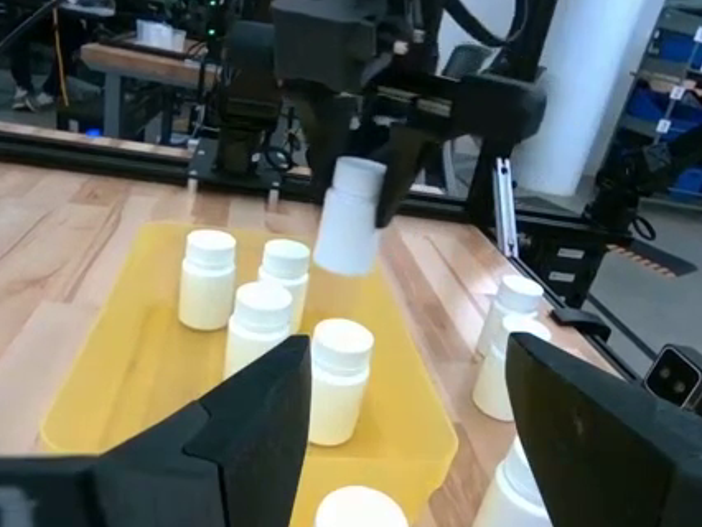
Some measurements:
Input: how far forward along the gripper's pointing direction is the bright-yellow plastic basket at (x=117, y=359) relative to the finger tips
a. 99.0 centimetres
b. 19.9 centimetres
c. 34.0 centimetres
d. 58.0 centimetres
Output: b
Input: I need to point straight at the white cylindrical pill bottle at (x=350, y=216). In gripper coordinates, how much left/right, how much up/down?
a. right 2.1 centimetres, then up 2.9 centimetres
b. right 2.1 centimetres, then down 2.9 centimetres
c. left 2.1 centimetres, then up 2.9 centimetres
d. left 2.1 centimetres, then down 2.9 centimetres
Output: d
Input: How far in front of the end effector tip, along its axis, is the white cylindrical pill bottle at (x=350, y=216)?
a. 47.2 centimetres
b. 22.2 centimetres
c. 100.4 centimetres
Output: b
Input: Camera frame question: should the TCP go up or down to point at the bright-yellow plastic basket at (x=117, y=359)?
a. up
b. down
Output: b
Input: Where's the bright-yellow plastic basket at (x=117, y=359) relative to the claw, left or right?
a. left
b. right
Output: a
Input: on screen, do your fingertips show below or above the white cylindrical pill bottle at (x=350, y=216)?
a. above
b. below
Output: b
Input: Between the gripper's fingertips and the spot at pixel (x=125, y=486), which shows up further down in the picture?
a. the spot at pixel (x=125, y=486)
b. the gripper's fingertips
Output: a
